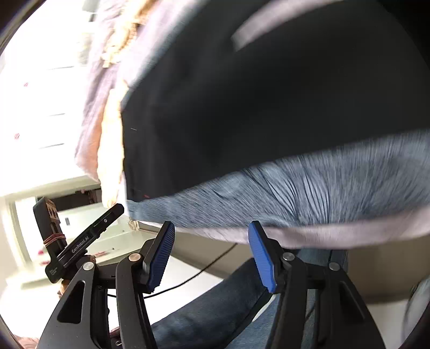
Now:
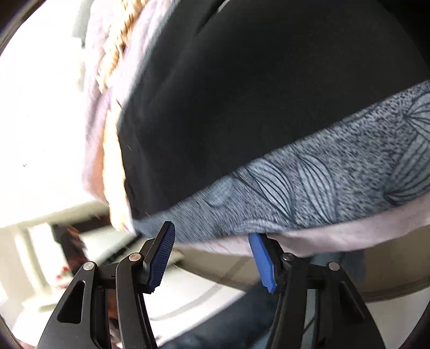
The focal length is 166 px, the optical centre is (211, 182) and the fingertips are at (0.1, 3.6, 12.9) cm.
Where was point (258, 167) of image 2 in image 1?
[269, 169]
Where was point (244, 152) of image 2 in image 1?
[258, 154]
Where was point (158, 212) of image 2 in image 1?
[160, 197]
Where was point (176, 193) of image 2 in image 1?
[183, 180]
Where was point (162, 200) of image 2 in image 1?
[167, 184]
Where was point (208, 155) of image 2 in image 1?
[222, 153]
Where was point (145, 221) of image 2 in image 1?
[143, 203]
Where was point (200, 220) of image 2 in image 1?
[207, 208]
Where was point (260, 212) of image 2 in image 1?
[270, 209]
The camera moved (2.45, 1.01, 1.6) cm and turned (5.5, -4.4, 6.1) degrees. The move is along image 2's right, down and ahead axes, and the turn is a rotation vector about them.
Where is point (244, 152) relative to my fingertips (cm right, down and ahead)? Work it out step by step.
Same point in image 1: (258, 154)
Lens distortion: small
With the camera's turn undone = (258, 154) rotated by (-5.5, 4.4, -6.1) degrees = (269, 164)
Parallax in x = 269 - 244 = 25 px
Pixels from centre = 269 - 211 = 58 px
Depth = (focal length * move right - pixels from centre * move ahead) / parallax = (166 * 2.45 - 58 * 1.6) / 25 = (406.7 - 92.8) / 25 = 313.9 / 25 = 12.6 cm
Right of the camera = (x - centre x) * depth / focal length = (244 - 211) * 12.6 / 166 = 2.5 cm
Down from the camera = (y - centre y) * depth / focal length = (152 - 182) * 12.6 / 166 = -2.3 cm
Offset = (right, down, depth) - fingertips = (2.5, -2.3, 12.6) - (0.1, 3.6, 12.9) = (2.4, -5.9, -0.3) cm
Between the fingers? no
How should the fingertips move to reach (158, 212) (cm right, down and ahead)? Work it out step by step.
Same point in image 1: (160, 197)
Lens distortion: small
With the camera's turn undone = (160, 197) rotated by (-5.5, 4.4, -6.1) degrees = (176, 217)
Parallax in x = 176 - 158 = 18 px
Pixels from centre = 176 - 211 = -35 px
Depth = (focal length * move right - pixels from centre * move ahead) / parallax = (166 * 2.45 - (-35) * 1.6) / 18 = (406.7 - (-56)) / 18 = 462.7 / 18 = 25.7 cm
Right of the camera ~ -8.7 cm
Down from the camera ~ 5.0 cm
Offset = (right, down, depth) - fingertips = (-8.7, 5.0, 25.7) - (0.1, 3.6, 12.9) = (-8.8, 1.4, 12.8) cm
Between the fingers? no
